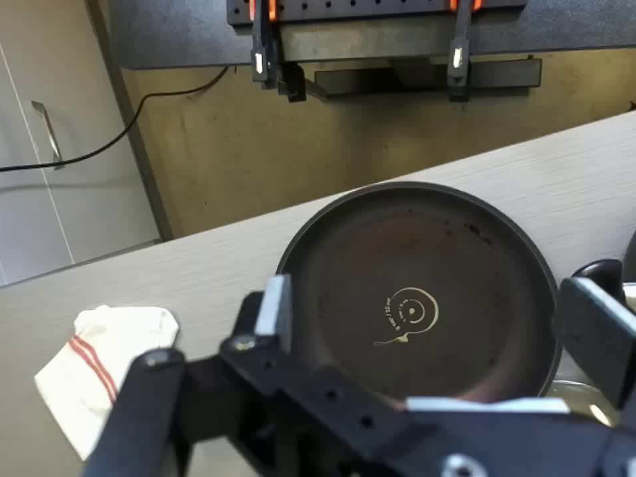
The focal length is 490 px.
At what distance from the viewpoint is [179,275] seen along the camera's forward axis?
25.46 inches

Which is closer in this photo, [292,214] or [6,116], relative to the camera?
[292,214]

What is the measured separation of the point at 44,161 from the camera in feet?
3.992

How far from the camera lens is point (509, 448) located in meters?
0.085

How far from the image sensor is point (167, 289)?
2.149 ft

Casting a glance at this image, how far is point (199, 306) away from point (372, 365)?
9.43 inches

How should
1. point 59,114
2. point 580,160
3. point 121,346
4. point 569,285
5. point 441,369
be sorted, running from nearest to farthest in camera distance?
point 569,285 → point 580,160 → point 441,369 → point 121,346 → point 59,114

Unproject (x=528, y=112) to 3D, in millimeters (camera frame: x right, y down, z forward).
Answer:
(543, -324, 1240)

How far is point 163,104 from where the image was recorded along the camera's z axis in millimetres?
1597

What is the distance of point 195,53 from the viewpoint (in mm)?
566

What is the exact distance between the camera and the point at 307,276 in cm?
58.8

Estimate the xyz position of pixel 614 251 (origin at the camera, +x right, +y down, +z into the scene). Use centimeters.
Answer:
(31.0, 1.4, 50.0)

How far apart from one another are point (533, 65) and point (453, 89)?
2.613 ft

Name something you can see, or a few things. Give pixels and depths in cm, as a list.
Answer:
- pan (429,264): 55.8 cm

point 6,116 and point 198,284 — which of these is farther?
point 6,116

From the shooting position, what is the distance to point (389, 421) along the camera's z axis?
83 mm

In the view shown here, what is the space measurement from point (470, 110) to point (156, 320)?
0.992 metres

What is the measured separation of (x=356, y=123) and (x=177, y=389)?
4.434ft
